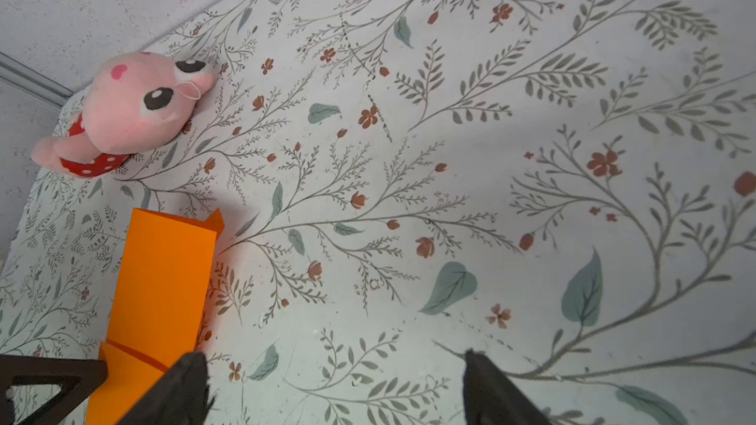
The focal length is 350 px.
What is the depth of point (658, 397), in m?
0.137
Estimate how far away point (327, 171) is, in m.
0.263
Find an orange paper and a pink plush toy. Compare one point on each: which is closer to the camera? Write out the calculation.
Orange paper: at (167, 260), depth ~ 26.9 cm
Pink plush toy: at (146, 90), depth ~ 32.9 cm
Compare the depths: 26.9 < 32.9
Answer: orange paper
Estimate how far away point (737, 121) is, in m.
0.152
